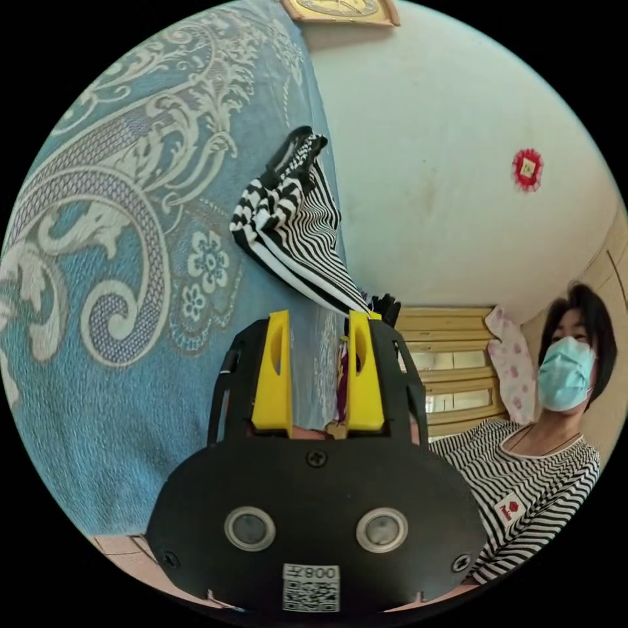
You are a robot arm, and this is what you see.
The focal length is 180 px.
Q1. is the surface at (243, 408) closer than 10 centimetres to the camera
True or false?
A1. true

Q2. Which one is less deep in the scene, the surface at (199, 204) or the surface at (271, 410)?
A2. the surface at (271, 410)

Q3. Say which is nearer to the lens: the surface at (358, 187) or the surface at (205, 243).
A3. the surface at (205, 243)

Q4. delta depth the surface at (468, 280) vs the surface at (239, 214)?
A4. 113.1 centimetres

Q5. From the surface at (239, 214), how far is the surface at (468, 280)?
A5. 180.8 centimetres

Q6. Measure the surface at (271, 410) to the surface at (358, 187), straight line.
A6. 101.6 centimetres

